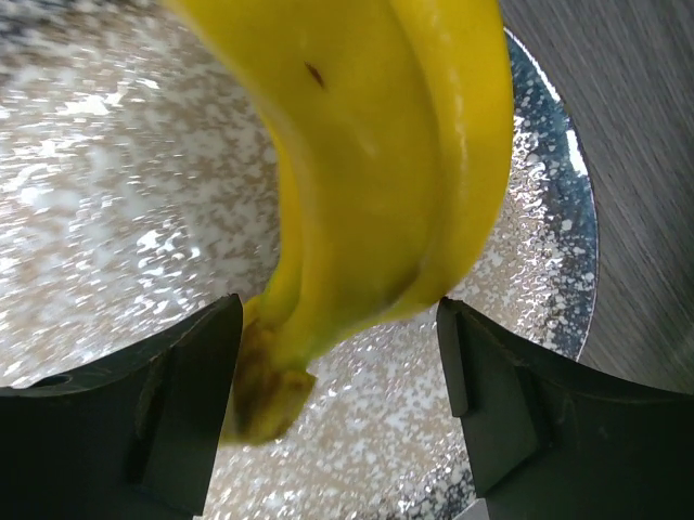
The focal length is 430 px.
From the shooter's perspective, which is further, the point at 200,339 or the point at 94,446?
the point at 200,339

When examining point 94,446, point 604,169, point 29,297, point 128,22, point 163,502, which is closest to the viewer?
point 94,446

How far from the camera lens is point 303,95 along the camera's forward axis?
0.097 metres

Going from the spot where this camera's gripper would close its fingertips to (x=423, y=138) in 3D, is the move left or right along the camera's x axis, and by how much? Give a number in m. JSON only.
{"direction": "right", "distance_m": 0.021}

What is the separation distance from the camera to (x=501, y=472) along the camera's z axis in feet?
0.314

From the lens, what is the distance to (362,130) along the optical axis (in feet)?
0.331

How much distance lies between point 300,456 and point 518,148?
0.168 meters

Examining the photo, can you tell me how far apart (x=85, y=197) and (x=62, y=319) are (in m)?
0.048

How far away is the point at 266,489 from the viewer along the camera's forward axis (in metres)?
0.205

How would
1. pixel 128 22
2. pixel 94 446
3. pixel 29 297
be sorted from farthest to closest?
pixel 29 297
pixel 128 22
pixel 94 446

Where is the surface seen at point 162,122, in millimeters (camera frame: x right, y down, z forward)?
(-63, -46, 142)

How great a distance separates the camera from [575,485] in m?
0.068

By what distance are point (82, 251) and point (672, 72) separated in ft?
0.819

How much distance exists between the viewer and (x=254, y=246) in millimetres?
163

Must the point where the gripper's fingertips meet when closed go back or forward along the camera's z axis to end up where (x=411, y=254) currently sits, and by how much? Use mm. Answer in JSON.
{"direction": "back", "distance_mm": 29}

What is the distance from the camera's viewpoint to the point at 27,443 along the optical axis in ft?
0.178

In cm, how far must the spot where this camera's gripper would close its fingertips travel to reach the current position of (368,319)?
1.8

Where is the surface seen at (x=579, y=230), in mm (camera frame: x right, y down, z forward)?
(97, -12, 177)

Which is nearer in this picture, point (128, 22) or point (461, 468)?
point (128, 22)

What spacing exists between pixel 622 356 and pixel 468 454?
0.525 ft

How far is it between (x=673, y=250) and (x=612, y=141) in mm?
73

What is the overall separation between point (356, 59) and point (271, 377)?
10.3cm

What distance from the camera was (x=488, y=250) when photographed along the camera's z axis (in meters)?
0.183

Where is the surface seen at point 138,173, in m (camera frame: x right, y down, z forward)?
(-0.073, -0.030, 0.147)

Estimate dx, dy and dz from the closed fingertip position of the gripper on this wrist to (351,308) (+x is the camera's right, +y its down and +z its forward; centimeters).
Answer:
(0.4, -0.3, -2.1)

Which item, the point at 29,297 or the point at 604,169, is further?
the point at 604,169

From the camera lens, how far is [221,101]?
0.472ft
